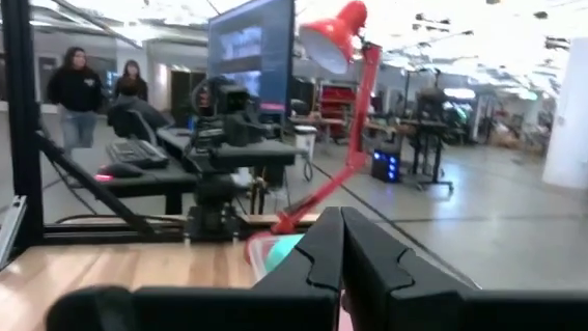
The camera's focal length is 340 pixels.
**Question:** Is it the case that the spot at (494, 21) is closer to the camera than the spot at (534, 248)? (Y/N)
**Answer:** N

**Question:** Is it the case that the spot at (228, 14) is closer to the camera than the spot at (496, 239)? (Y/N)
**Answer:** Y

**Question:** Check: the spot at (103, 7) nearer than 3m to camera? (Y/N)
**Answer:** N

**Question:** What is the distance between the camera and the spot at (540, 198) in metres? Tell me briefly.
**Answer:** About 4.69m from the camera.

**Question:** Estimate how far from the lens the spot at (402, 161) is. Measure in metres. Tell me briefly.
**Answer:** About 5.20m from the camera.

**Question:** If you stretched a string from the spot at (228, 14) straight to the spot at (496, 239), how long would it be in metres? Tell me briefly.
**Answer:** Roughly 3.13m in a straight line.

